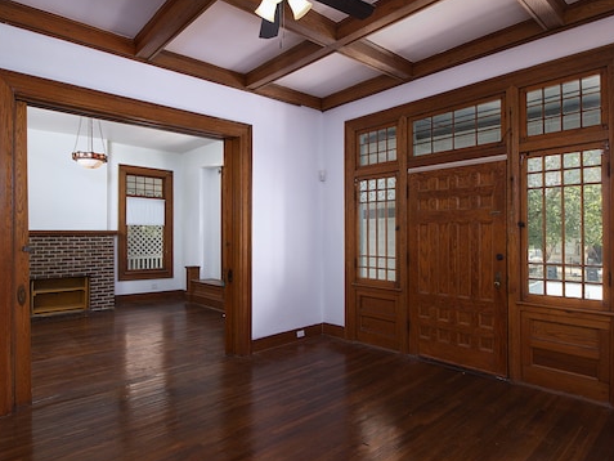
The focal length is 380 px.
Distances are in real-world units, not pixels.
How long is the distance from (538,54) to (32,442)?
487 cm

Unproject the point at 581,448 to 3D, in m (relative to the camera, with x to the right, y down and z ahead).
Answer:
(1.71, 1.36, 2.41)

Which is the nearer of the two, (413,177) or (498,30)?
(498,30)

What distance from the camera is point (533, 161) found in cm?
346

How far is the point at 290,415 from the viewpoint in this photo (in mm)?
2861

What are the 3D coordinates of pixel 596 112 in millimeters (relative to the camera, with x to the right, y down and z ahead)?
(2318, -942, 3141)

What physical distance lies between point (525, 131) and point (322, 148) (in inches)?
99.3

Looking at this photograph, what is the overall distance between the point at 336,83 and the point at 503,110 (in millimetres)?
1914

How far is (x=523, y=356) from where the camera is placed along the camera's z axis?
136 inches

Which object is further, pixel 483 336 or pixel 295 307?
pixel 295 307

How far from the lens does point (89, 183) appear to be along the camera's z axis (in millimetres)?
7075

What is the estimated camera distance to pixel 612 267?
3.02m

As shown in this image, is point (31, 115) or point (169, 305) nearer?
point (31, 115)

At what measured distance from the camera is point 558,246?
3321 mm

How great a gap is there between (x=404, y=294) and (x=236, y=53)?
3105 millimetres

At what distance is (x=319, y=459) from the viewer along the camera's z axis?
7.50ft

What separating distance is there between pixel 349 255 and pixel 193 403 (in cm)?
261

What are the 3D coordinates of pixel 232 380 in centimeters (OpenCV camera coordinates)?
(-70, 140, 354)

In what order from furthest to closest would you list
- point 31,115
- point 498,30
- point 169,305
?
point 169,305
point 31,115
point 498,30

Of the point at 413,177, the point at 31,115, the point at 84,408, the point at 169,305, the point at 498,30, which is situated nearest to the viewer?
the point at 84,408

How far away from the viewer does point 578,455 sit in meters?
2.34

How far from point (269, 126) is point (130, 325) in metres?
3.61

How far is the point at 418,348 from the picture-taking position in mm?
4211
